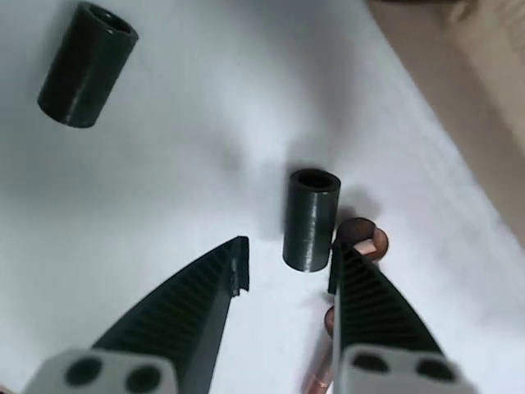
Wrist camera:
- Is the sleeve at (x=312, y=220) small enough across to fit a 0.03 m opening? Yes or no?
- Yes
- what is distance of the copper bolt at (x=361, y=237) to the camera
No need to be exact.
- Somewhere near 13 cm.
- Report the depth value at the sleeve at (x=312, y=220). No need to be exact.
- Looks like 12 cm.
